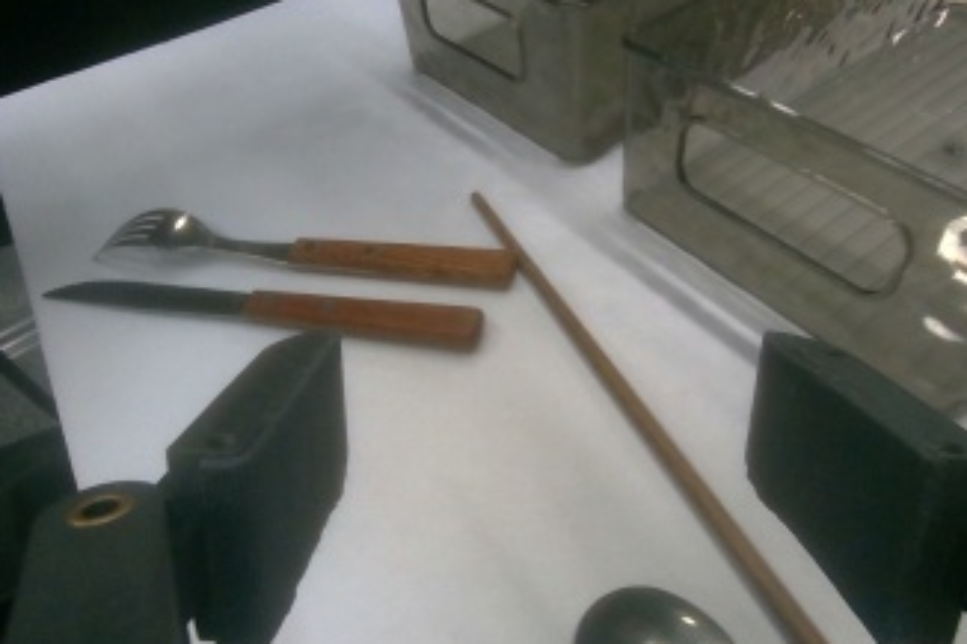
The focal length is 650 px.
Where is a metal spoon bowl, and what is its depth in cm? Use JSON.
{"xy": [662, 642], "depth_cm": 16.9}
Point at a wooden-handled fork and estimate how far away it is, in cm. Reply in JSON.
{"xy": [307, 250], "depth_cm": 27.6}
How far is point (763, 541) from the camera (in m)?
0.18
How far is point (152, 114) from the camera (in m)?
0.38
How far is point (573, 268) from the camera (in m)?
0.26
